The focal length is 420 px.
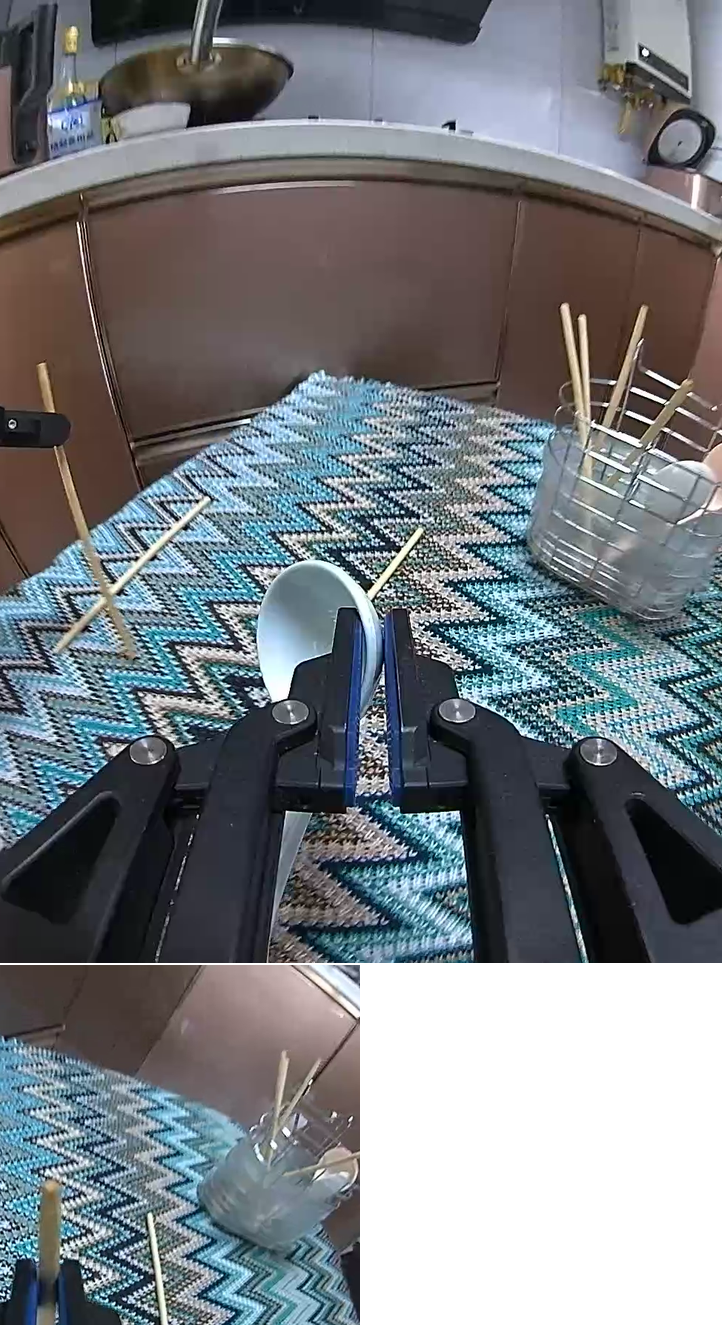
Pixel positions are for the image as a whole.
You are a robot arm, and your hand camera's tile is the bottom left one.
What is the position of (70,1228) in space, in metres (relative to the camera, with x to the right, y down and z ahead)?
(-0.088, 0.069, 0.329)

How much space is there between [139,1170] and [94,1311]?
0.34 m

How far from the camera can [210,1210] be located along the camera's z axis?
45.5 cm

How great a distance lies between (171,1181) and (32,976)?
337mm

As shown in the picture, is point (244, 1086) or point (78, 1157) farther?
point (244, 1086)

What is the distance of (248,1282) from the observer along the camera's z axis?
419mm

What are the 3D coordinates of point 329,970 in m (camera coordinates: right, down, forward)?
(0.441, -0.464, 1.032)

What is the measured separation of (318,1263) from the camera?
0.54 metres

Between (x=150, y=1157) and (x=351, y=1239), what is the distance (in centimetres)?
105.8

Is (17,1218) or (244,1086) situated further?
(244,1086)

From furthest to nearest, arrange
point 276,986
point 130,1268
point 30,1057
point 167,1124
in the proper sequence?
1. point 276,986
2. point 167,1124
3. point 30,1057
4. point 130,1268

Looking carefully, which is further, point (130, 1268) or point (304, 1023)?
point (304, 1023)

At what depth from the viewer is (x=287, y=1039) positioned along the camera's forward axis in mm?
1146

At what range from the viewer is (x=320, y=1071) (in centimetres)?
114.2

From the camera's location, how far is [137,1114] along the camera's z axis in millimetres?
511

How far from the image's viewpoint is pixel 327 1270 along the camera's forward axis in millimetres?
540

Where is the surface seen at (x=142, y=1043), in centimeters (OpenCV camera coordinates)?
(-10.1, -29.0, 117.7)

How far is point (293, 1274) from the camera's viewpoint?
482 mm

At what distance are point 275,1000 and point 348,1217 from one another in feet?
2.24

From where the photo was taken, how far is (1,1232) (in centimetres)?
28.6

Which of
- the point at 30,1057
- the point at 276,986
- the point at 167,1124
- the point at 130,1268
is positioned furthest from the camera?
the point at 276,986

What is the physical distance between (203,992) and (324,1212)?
0.90 m

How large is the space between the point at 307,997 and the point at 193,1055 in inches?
15.62
